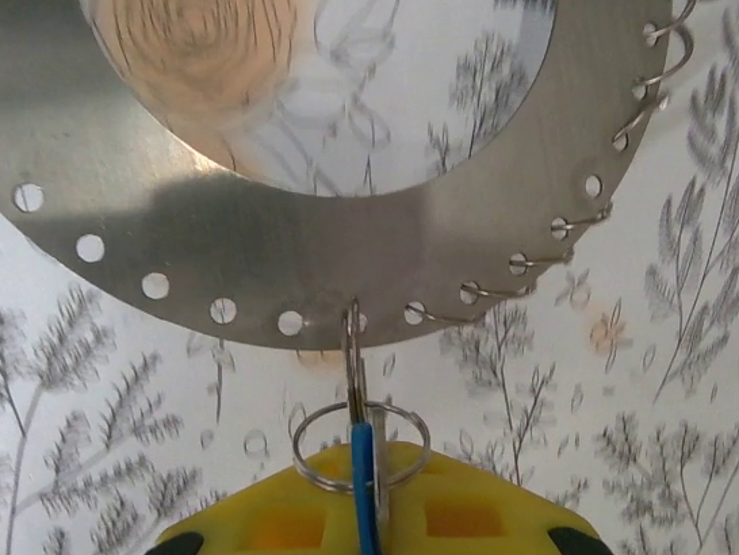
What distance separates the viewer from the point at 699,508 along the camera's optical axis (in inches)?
6.57

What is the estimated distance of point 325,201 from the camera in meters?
0.116

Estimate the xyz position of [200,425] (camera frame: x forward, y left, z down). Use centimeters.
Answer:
(12.5, 4.0, 3.5)

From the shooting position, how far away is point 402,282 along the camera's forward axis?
0.124m

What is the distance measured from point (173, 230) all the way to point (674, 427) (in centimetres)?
14.9

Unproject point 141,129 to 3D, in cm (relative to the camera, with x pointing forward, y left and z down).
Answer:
(10.5, 4.6, -3.0)

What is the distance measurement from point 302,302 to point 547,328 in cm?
6.4

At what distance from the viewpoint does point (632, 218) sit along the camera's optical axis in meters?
0.133

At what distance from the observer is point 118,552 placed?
0.427 feet

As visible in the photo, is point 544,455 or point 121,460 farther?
point 544,455

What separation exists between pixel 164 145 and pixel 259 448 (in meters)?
0.074

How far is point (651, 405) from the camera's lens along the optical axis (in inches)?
5.96

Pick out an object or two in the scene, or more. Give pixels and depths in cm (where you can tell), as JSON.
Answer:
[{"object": "keys", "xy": [363, 485], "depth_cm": 6.6}, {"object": "keyring", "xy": [297, 451]}]

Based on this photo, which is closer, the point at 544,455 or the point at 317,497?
the point at 317,497

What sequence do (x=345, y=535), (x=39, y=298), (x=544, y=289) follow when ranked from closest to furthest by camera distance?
1. (x=345, y=535)
2. (x=39, y=298)
3. (x=544, y=289)

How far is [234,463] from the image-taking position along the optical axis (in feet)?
0.427

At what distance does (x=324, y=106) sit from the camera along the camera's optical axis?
0.364 ft

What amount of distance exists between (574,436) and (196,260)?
0.367 ft
